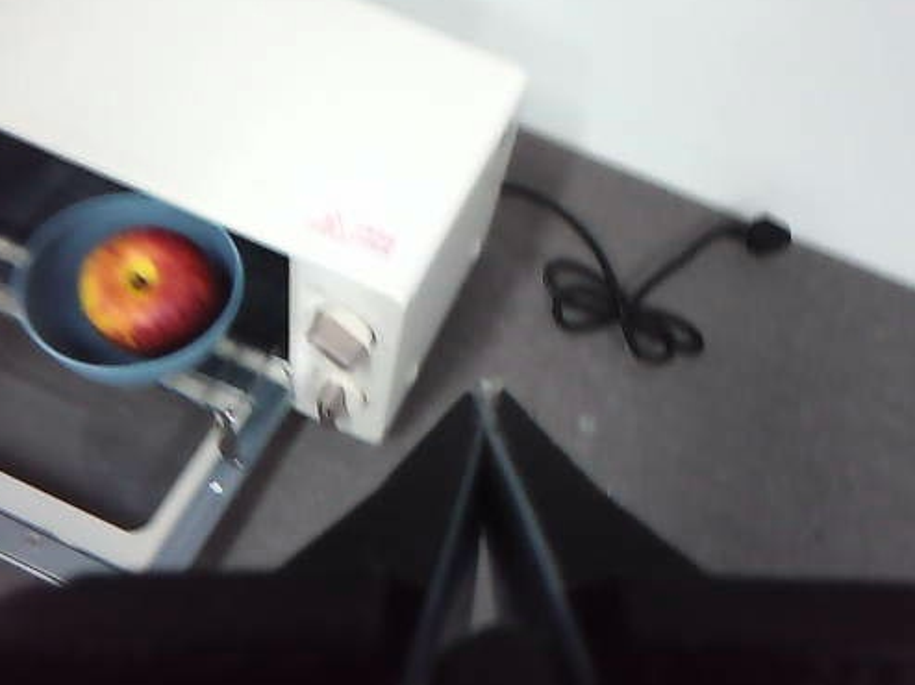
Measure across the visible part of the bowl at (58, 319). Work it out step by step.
True size ~ 12.5 cm
Edge pixels: (28, 247), (227, 333)
Size in the image = sqrt((227 - 28)**2 + (333 - 247)**2) = 217 px
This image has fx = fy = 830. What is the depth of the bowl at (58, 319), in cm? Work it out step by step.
Depth = focal length * true size / size in the image = 830 * 12.5 / 217 = 47.8 cm
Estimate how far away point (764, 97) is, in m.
0.69
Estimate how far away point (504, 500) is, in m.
0.10
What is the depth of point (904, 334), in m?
0.76
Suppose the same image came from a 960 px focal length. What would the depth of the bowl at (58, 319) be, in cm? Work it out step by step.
Depth = focal length * true size / size in the image = 960 * 12.5 / 217 = 55.3 cm
